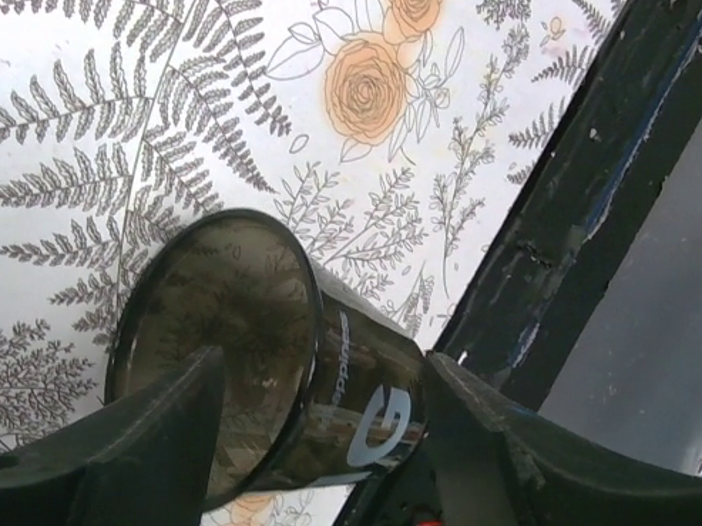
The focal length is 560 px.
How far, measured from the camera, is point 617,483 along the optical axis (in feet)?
0.209

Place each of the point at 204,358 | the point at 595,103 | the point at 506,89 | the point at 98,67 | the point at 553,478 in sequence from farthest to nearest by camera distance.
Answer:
the point at 595,103, the point at 506,89, the point at 98,67, the point at 204,358, the point at 553,478

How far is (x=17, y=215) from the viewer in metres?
0.160

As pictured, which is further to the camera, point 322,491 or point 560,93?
point 560,93

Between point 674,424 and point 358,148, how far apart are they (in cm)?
50.5

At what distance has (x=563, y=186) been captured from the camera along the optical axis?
322mm

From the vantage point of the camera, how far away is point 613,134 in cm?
33.6

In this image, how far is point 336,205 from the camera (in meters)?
0.229

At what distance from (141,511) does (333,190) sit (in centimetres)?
16.1

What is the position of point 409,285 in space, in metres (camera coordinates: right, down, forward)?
(0.028, 0.011, 0.268)

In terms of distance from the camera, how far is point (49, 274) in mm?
170

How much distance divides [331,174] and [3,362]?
13.3 cm

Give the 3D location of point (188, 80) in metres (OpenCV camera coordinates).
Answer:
(-0.052, -0.058, 0.180)

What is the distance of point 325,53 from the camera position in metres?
0.207

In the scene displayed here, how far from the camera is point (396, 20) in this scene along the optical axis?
0.728 feet

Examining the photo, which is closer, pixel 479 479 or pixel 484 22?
pixel 479 479

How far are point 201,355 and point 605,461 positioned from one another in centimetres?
9.2
